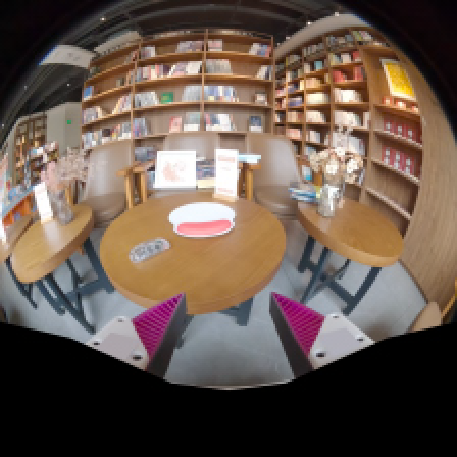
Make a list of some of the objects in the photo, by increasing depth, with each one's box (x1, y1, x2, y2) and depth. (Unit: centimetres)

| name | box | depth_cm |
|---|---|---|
| wooden side table | [298, 200, 404, 314] | 58.0 |
| glass vase | [318, 169, 345, 218] | 61.0 |
| white plate | [169, 202, 235, 237] | 66.9 |
| white sign stand | [214, 149, 239, 202] | 69.4 |
| brown leather chair | [80, 141, 135, 226] | 117.0 |
| framed picture | [155, 151, 196, 188] | 119.9 |
| brown leather chair | [135, 131, 220, 202] | 126.3 |
| brown leather chair | [245, 133, 302, 218] | 137.4 |
| book | [161, 92, 173, 104] | 173.4 |
| book | [169, 116, 182, 133] | 198.5 |
| book | [249, 116, 263, 133] | 204.0 |

